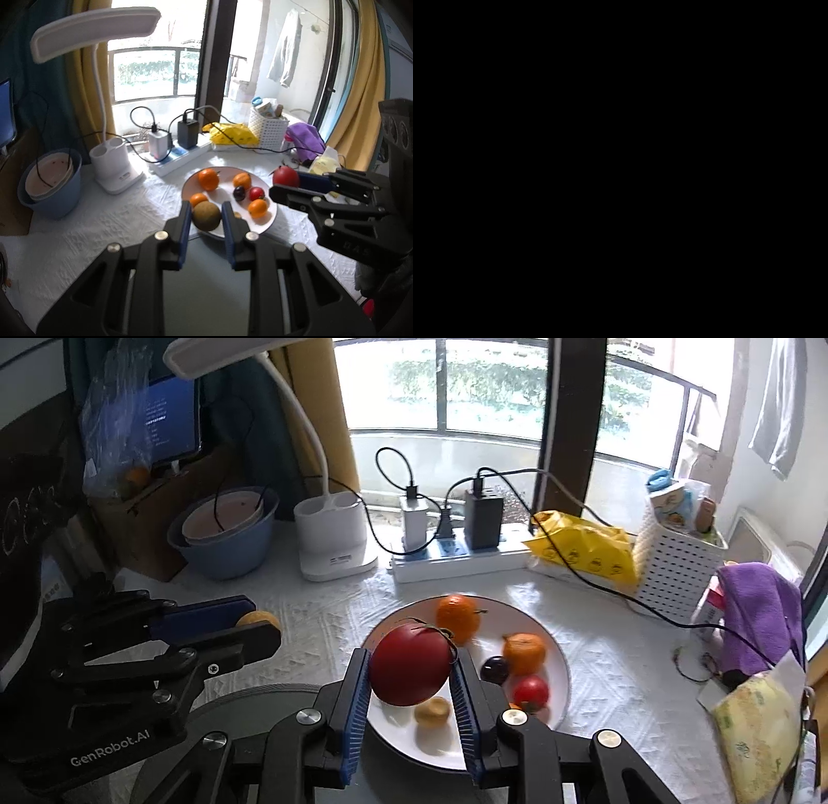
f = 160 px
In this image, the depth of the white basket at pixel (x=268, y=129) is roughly 16.2 inches.
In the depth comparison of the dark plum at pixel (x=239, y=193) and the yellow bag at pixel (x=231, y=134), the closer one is the dark plum.
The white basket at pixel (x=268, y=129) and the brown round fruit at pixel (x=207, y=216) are 14.8 inches apart.
